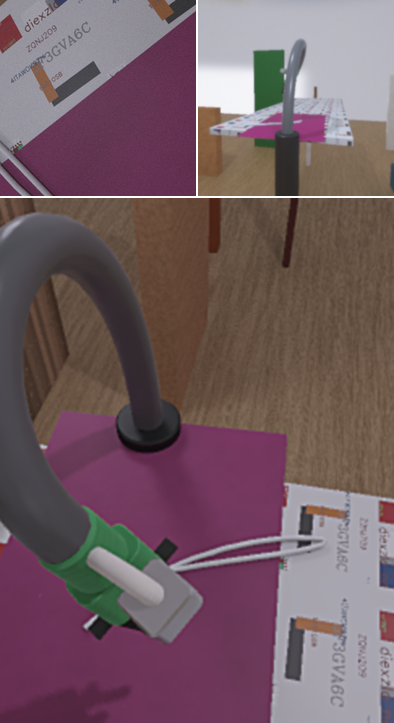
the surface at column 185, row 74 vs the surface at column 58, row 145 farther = surface at column 58, row 145
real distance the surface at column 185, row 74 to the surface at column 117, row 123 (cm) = 8.3
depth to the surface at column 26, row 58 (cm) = 31.0
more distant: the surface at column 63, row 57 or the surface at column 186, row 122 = surface at column 63, row 57
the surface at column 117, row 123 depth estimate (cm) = 26.0
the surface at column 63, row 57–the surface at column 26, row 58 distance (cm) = 4.9
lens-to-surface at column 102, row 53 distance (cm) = 27.4
